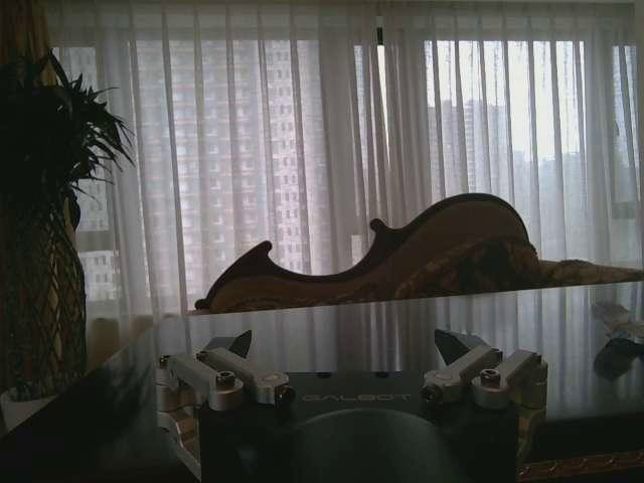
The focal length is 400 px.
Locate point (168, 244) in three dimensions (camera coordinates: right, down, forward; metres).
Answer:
(-0.932, -0.014, 2.385)

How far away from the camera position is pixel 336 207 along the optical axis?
98.64 inches

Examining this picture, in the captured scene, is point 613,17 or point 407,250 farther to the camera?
point 613,17

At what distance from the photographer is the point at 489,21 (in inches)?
102.81

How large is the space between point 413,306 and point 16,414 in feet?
5.52

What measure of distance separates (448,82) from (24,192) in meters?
2.43

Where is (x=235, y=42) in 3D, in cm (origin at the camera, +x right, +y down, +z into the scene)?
(-53.0, -123.9, 239.7)

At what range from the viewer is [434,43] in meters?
2.57

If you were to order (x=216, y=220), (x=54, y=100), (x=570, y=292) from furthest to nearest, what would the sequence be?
1. (x=216, y=220)
2. (x=54, y=100)
3. (x=570, y=292)

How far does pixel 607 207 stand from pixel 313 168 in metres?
2.08

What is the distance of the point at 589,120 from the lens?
270.6 cm

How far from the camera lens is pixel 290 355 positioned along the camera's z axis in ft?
1.41

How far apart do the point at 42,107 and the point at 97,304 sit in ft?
4.18

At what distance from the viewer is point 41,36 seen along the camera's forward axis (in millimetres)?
2156

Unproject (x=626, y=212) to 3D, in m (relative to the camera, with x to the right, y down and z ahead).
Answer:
(2.136, -0.236, 2.763)

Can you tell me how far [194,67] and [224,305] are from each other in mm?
1497

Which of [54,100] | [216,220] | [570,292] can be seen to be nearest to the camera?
[570,292]

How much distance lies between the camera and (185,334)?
1.676 feet

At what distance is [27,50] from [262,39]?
4.154ft

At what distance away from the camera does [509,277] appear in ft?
5.59

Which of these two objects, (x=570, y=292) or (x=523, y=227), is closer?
(x=570, y=292)

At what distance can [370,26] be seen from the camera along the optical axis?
98.64 inches

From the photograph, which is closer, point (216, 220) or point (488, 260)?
point (488, 260)
